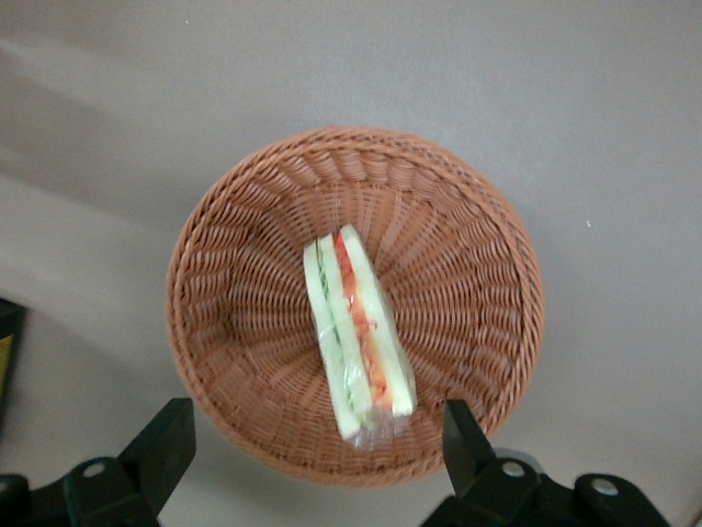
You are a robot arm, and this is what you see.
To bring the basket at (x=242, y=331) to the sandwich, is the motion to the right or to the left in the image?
Right

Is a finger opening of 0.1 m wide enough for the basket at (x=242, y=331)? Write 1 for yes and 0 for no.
0

